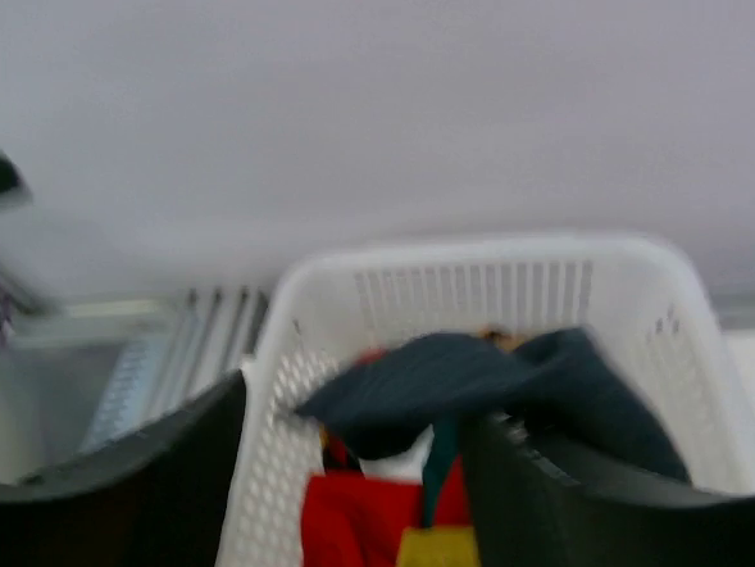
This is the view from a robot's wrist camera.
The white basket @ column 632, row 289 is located 25cm from the end effector's fingertips.
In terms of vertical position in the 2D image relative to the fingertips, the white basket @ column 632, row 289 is further up.
